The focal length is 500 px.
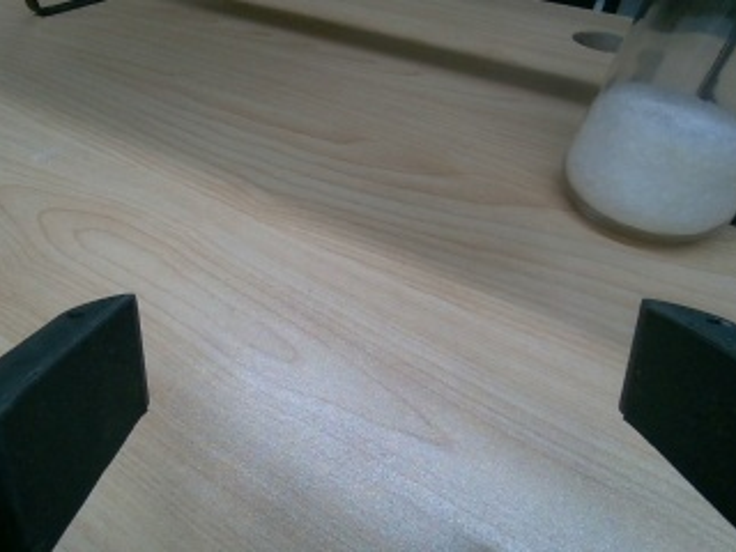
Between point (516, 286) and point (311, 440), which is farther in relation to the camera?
point (516, 286)

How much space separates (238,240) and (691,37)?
4.91 inches

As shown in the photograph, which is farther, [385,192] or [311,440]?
[385,192]

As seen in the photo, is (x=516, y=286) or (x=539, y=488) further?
(x=516, y=286)

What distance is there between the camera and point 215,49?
0.792 feet

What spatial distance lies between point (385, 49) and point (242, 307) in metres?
0.192

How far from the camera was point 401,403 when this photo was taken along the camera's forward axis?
10.5cm

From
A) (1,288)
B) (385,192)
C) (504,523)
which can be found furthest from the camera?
(385,192)

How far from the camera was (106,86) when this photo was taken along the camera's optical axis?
202mm

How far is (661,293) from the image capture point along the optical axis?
5.45 inches

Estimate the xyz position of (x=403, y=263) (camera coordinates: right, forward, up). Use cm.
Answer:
(0.9, 13.8, 0.3)

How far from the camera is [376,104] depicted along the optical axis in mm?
210

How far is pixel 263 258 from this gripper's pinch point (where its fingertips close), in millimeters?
38

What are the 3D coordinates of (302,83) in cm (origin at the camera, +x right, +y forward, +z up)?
(-2.9, 21.9, 8.5)

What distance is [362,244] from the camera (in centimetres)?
14.2

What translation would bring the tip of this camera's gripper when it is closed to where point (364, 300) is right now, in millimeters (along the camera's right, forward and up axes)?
(-3, 13, 0)

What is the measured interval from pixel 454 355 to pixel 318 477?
0.138ft

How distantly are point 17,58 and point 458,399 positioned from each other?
0.244 metres

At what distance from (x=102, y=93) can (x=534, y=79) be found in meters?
0.196

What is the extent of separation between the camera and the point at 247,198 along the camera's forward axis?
152 millimetres

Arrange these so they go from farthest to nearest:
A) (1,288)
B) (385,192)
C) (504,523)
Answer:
(385,192), (1,288), (504,523)

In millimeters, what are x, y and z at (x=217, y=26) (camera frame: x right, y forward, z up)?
(-83, 268, 137)

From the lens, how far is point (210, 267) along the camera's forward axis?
0.422 ft

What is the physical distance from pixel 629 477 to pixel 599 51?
0.264 m

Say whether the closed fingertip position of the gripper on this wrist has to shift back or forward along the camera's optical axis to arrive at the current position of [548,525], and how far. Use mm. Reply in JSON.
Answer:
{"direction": "back", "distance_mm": 23}

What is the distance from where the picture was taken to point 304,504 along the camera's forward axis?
0.087m

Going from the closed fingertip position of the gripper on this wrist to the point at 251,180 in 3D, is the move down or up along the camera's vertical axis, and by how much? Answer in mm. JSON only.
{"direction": "up", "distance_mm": 38}
